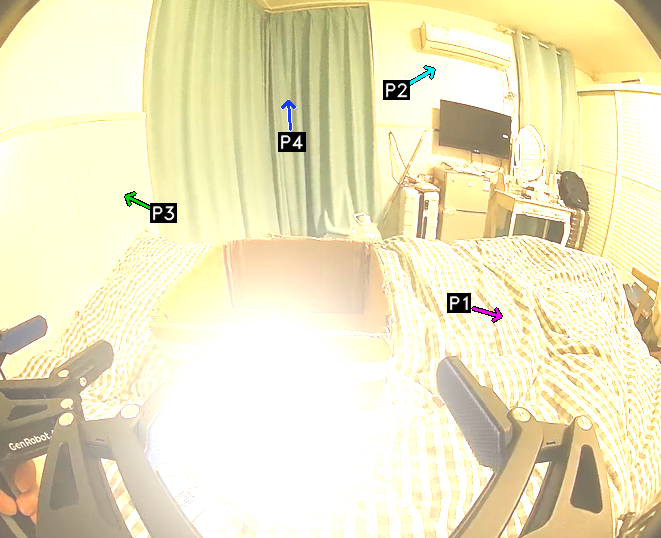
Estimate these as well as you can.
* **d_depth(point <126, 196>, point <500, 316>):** 0.270 metres
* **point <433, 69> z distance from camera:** 1.766 metres
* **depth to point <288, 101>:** 2.075 metres
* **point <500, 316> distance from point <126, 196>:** 1.088 metres
